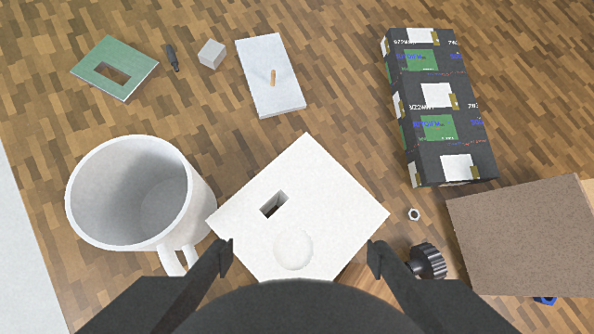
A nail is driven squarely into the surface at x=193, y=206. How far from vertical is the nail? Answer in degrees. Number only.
90
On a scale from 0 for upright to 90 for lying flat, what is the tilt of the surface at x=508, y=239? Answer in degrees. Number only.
32
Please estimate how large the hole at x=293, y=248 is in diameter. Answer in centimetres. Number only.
3.2
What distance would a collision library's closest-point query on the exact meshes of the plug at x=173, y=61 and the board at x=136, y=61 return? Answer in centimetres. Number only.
1.1
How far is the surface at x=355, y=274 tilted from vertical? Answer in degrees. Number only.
1
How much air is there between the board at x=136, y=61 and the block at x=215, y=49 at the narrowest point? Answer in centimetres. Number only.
4.5
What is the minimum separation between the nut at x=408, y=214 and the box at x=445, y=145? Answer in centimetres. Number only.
2.6
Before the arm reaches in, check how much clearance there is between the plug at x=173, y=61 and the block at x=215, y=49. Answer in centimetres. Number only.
2.5
